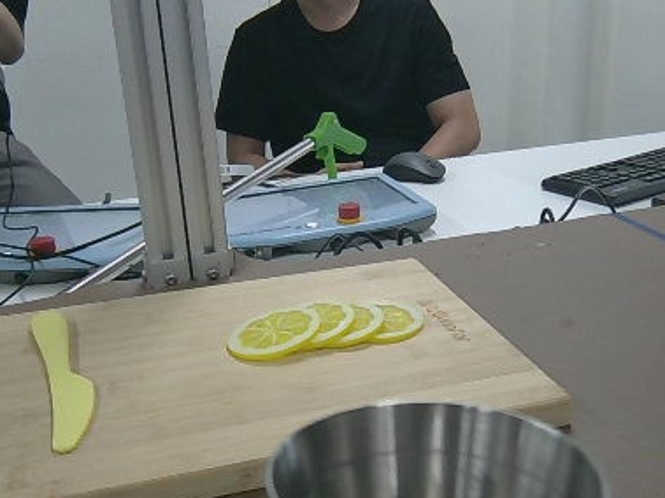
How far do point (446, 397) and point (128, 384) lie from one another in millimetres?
179

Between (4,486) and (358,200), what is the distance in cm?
79.2

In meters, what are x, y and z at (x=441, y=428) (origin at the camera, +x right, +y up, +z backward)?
(0.018, -0.030, -0.136)

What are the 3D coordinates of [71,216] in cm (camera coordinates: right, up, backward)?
(-35.3, 4.3, -112.3)

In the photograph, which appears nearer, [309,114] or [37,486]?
[37,486]

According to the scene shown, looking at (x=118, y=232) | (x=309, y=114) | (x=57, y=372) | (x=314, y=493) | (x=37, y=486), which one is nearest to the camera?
(x=314, y=493)

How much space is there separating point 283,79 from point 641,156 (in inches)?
30.02

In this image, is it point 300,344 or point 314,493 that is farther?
point 300,344

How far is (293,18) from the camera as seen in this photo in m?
1.750

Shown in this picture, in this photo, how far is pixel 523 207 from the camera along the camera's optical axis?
1165 mm

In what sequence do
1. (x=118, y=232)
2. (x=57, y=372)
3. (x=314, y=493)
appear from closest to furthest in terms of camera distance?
(x=314, y=493) → (x=57, y=372) → (x=118, y=232)

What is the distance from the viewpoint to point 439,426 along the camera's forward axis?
5.35 inches

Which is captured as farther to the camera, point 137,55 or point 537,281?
point 537,281

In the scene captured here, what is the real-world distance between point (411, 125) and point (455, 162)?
1.191 feet

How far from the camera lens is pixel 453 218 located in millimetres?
1136

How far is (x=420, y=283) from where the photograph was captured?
1.919 ft

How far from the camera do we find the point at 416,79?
1770mm

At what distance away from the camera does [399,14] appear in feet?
5.722

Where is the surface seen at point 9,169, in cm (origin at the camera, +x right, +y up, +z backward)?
(-55.4, 13.6, -143.5)

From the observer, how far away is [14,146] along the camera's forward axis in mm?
1509

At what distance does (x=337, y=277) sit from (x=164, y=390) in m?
0.189

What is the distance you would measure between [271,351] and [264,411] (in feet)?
0.188

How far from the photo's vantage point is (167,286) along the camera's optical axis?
63.0cm
